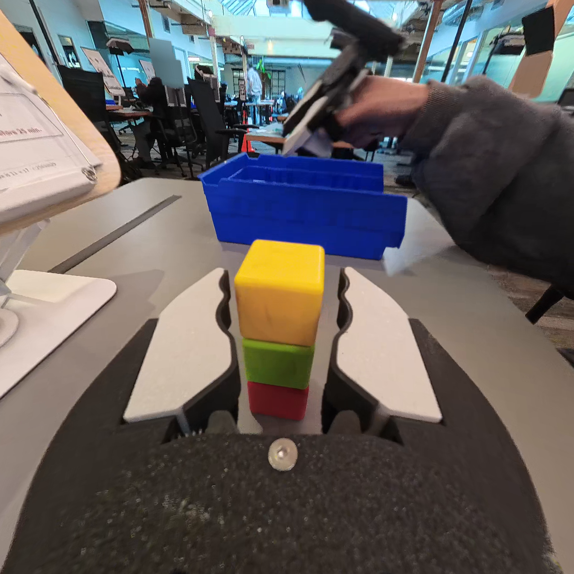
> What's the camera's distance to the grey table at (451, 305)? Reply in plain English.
Depth: 29.6 cm.
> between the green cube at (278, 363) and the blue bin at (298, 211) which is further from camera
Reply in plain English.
That would be the blue bin.
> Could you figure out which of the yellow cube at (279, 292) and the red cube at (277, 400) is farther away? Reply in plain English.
The red cube is deeper.
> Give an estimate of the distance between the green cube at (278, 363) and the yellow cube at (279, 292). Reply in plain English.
Straight line: 4.9 cm.
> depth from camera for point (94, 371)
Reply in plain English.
Around 20.6 cm.
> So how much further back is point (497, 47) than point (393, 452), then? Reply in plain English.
Just about 187.1 cm.
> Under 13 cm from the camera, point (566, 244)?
no
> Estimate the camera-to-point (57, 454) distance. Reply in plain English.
Depth: 5.2 cm.
